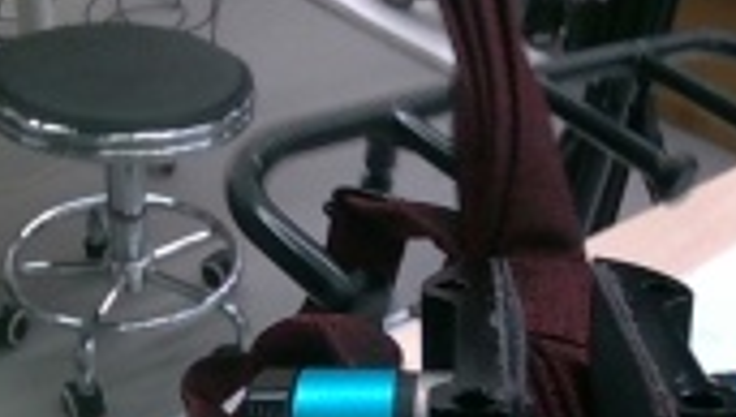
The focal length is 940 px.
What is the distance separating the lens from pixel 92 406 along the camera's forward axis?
1.214 meters

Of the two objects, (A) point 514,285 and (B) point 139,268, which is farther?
(B) point 139,268

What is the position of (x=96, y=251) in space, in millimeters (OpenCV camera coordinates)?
(-406, 68, 1456)

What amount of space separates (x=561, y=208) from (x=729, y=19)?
1.991 metres

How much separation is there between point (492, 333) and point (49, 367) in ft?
4.294

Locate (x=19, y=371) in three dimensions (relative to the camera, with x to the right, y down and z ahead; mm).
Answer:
(-468, 224, 1296)

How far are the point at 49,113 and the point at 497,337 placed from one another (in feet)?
3.395

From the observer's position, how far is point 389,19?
7.996 feet

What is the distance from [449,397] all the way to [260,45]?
2.281 metres

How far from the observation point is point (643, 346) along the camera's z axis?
0.286 ft

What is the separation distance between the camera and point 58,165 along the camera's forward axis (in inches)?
68.88

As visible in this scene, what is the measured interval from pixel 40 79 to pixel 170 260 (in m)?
0.408

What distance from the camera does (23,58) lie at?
1155 mm

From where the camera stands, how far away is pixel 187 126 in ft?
3.555

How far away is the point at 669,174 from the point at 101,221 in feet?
4.286

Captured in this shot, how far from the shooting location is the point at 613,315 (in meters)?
0.095

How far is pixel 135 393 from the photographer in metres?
1.274

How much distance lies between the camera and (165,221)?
1.530 metres

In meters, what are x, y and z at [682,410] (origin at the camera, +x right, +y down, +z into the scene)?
(0.026, 0.017, 0.074)
